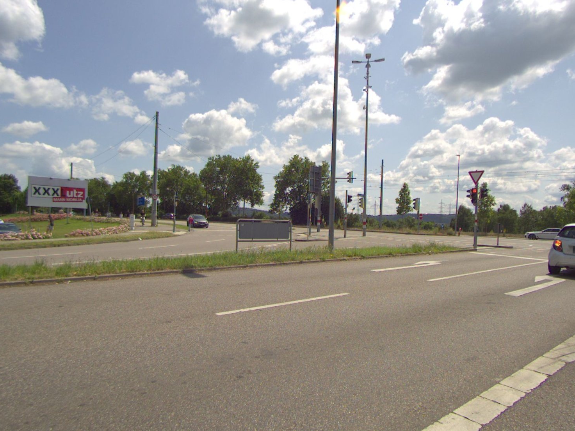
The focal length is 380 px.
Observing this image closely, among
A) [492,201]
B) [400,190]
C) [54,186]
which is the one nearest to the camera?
[54,186]

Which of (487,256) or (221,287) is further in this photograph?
(487,256)

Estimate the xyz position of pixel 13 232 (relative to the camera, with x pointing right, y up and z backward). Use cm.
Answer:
(-1658, -98, -2248)

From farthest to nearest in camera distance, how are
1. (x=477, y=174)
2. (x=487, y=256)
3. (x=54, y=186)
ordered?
(x=54, y=186) > (x=477, y=174) > (x=487, y=256)

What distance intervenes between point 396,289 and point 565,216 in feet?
194

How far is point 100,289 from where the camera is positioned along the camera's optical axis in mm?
6553

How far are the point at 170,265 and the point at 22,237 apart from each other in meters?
15.2

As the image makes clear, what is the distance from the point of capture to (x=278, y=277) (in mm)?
8655

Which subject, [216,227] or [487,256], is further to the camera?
[216,227]

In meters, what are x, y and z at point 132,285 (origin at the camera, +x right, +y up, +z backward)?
(-3.01, -1.31, -7.29)

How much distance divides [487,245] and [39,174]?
5842 cm

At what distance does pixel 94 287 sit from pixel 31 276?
1.35 meters

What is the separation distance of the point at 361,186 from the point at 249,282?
2595 centimetres

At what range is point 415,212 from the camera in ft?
129

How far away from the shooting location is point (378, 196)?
7104 centimetres

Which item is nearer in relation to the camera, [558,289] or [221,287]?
[221,287]

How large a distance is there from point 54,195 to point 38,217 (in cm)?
1052

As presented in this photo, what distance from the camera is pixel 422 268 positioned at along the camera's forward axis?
11.2 m

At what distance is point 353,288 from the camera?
25.4ft

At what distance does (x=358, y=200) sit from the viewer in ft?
108

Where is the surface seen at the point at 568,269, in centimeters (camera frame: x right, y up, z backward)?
(860, -160, -1220)

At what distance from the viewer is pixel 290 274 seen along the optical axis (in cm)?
906

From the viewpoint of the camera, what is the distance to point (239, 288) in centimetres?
726
